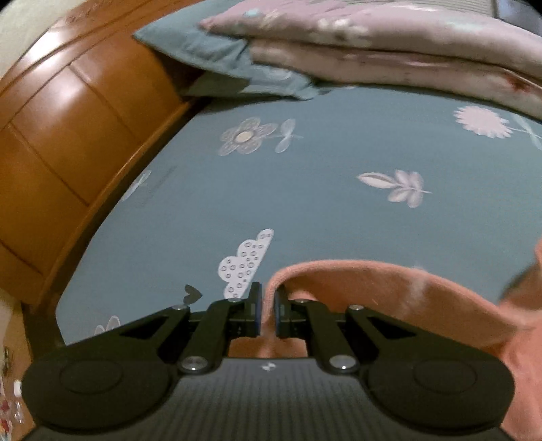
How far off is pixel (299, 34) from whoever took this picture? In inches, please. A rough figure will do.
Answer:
20 inches.
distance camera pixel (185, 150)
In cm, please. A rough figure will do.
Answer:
67 centimetres.
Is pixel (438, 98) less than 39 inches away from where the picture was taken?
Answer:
Yes.
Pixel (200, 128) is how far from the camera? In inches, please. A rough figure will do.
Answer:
28 inches.
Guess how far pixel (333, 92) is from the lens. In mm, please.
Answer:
589 millimetres.
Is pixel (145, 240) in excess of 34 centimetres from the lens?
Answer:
Yes.
